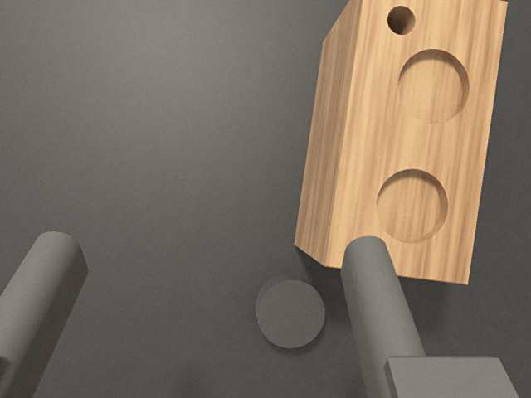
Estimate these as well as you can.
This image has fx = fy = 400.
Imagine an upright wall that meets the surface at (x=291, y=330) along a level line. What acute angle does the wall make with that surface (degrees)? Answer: 90
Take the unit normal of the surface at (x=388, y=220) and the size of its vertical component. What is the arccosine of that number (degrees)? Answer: 0
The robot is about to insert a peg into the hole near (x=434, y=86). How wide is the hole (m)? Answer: 0.03
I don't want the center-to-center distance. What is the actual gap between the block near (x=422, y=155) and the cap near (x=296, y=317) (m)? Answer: 0.02
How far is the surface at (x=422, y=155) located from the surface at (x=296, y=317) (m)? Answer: 0.12
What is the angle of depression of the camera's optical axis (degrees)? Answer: 84
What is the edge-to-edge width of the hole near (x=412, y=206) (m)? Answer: 0.03
